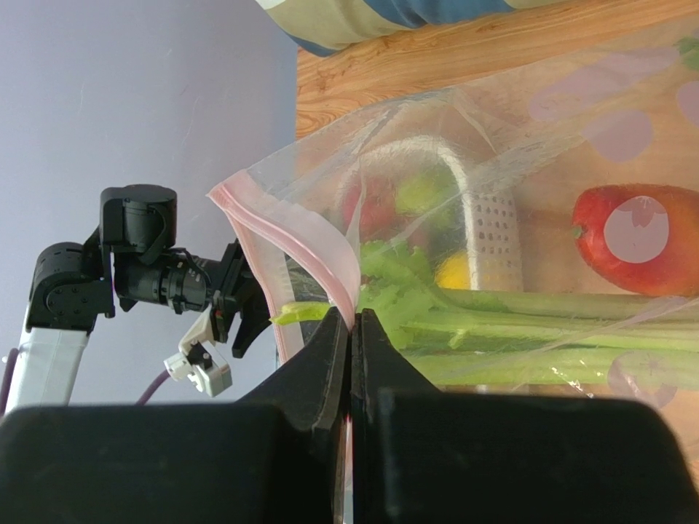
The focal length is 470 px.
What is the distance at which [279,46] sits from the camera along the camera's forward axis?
0.855m

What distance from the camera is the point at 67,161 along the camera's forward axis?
0.754m

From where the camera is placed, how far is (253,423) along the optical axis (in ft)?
0.111

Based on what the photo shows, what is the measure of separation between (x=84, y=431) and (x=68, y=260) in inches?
19.10

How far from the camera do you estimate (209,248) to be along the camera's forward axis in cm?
90.4

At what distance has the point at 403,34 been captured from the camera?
57.7 centimetres

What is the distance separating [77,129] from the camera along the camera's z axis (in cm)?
74.8

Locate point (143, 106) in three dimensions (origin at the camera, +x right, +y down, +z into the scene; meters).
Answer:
(-0.346, -0.261, 0.784)

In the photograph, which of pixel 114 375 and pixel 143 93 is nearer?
pixel 143 93

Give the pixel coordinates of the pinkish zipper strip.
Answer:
[300, 234]

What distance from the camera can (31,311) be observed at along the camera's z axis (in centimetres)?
43.2

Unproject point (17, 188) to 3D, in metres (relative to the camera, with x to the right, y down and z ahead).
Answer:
(-0.522, -0.116, 0.731)

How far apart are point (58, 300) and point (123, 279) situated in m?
0.059

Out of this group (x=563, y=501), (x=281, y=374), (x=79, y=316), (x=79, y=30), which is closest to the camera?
(x=563, y=501)

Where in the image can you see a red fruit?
[644,239]

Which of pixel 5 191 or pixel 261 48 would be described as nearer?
pixel 5 191

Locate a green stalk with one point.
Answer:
(568,333)

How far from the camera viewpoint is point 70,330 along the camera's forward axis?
1.485 ft

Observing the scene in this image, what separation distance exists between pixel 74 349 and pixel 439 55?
1.621ft

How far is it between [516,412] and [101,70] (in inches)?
34.44
